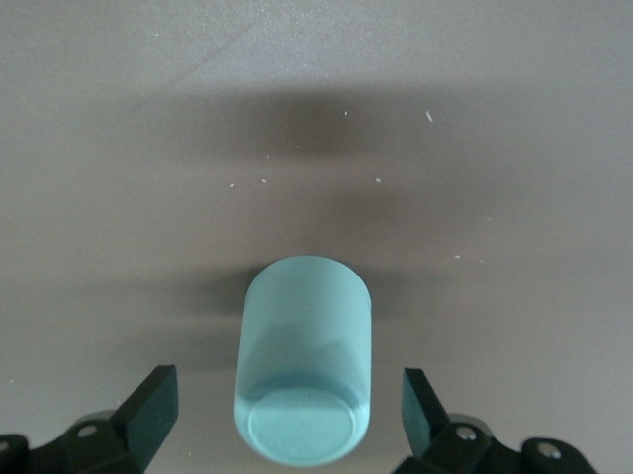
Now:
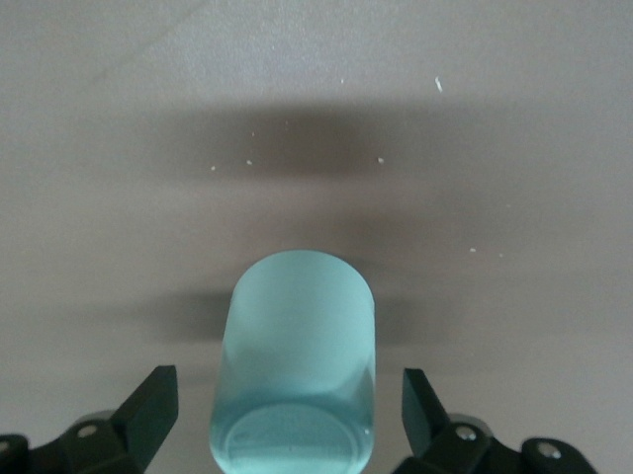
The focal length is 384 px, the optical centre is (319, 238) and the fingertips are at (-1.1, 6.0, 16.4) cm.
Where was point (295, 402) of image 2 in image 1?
[306, 386]
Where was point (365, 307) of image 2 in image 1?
[363, 307]
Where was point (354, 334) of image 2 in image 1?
[354, 330]
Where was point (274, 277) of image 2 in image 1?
[284, 281]
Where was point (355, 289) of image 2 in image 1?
[354, 291]
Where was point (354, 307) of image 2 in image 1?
[354, 307]
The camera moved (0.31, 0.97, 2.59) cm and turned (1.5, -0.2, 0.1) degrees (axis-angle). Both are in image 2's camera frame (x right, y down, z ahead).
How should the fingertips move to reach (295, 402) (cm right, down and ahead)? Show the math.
In image 1: (306, 386)
Lens distortion: small
Without the rotation = (306, 386) rotated by (-1.5, 0.2, -0.1) degrees = (307, 398)
Disparity in x = 307 - 295 = 12 px
Pixels from centre = 307 - 319 = -12 px
Depth = (focal length * move right - pixels from centre * move ahead) / disparity = (384 * 0.31 - (-12) * 2.59) / 12 = (119.04 - (-31.08)) / 12 = 150.12 / 12 = 12.5 cm
Right of the camera = (x - centre x) * depth / focal length = (295 - 319) * 12.5 / 384 = -0.8 cm
Down from the camera = (y - centre y) * depth / focal length = (402 - 238) * 12.5 / 384 = 5.3 cm
Offset = (right, down, depth) - fingertips = (-0.8, 5.3, 12.5) - (-1.1, 6.0, 16.4) = (0.3, -0.7, -3.9) cm
Between the fingers? maybe
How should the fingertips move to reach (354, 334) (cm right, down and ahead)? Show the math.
In image 1: (354, 330)
Lens distortion: small
Without the rotation = (354, 330) rotated by (-1.5, 0.2, -0.1) degrees = (356, 341)
Disparity in y = 341 - 334 = 7 px, too small to triangulate
Depth ≈ 15.8 cm
Right of the camera = (x - centre x) * depth / focal length = (354 - 319) * 15.8 / 384 = 1.4 cm
Down from the camera = (y - centre y) * depth / focal length = (334 - 238) * 15.8 / 384 = 4.0 cm
Offset = (right, down, depth) - fingertips = (1.4, 4.0, 15.8) - (-1.1, 6.0, 16.4) = (2.5, -2.0, -0.6) cm
Between the fingers? no
